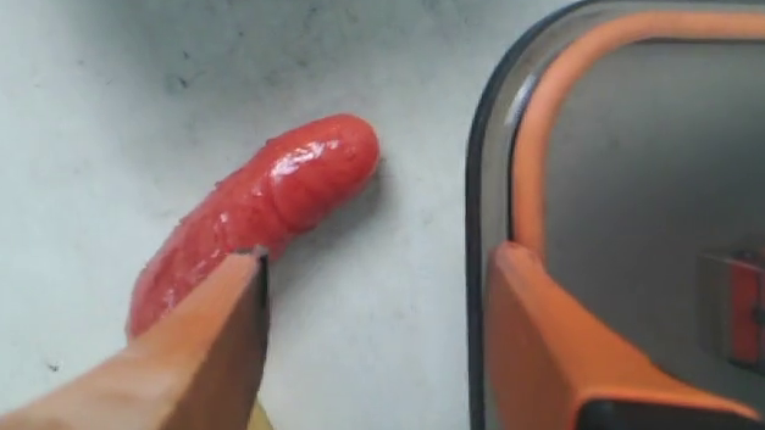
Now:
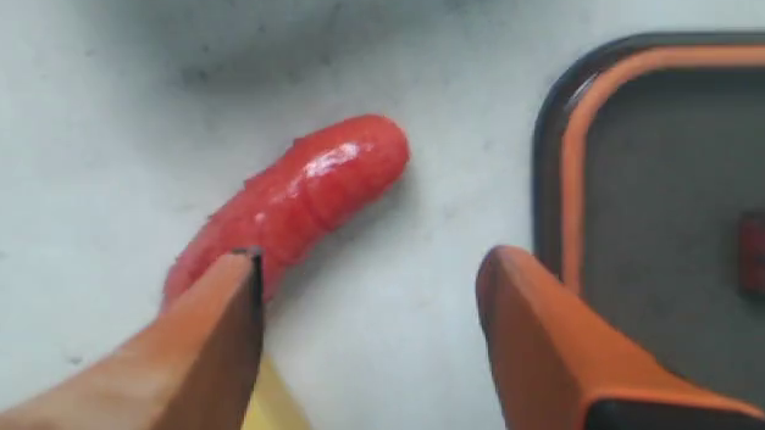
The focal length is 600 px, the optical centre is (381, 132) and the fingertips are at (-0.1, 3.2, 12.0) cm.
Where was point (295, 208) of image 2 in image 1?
[258, 208]
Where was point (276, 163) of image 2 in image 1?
[247, 164]
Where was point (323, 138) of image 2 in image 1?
[292, 137]
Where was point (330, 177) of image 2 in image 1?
[293, 174]
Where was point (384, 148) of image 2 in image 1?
[351, 145]
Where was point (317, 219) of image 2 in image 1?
[281, 220]
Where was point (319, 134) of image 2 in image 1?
[289, 134]
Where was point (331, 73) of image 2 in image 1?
[307, 76]
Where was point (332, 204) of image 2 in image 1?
[296, 203]
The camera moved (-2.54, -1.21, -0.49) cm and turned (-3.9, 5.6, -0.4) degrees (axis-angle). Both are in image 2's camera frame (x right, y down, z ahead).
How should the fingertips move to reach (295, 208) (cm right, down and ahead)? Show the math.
Match in image 1: (258, 208)
Lens distortion: small
With the camera's turn undone = (258, 208) rotated by (3.9, -5.6, 0.4) degrees = (196, 167)
Disparity in x = 196 - 295 = -99 px
Pixels from centre = 196 - 381 = -185 px
Depth = (focal length × move right - pixels from centre × move ahead) / disparity = (600 × (-2.54) - (-185) × (-0.49)) / (-99) = (-1524 - 90.65) / (-99) = -1614.65 / (-99) = 16.3 cm
Right of the camera = (x - centre x) × depth / focal length = (295 - 381) × 16.3 / 600 = -2.3 cm
Down from the camera = (y - centre y) × depth / focal length = (208 - 132) × 16.3 / 600 = 2.1 cm
Offset = (right, down, depth) - fingertips = (-2.3, 2.1, 16.3) - (-0.1, 3.2, 12.0) = (-2.2, -1.1, 4.3) cm
Would closing now pinch that exact spot? no
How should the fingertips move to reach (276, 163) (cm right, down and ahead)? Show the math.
Match in image 1: (247, 164)
Lens distortion: small
With the camera's turn undone = (247, 164) rotated by (3.9, -5.6, 0.4) degrees = (184, 122)
Disparity in x = 184 - 276 = -92 px
Pixels from centre = 184 - 381 = -197 px
Depth = (focal length × move right - pixels from centre × move ahead) / disparity = (600 × (-2.54) - (-197) × (-0.49)) / (-92) = (-1524 - 96.53) / (-92) = -1620.53 / (-92) = 17.6 cm
Right of the camera = (x - centre x) × depth / focal length = (276 - 381) × 17.6 / 600 = -3.1 cm
Down from the camera = (y - centre y) × depth / focal length = (163 - 132) × 17.6 / 600 = 0.9 cm
Offset = (right, down, depth) - fingertips = (-3.1, 0.9, 17.6) - (-0.1, 3.2, 12.0) = (-3.0, -2.3, 5.6) cm
Would closing now pinch that exact spot? no
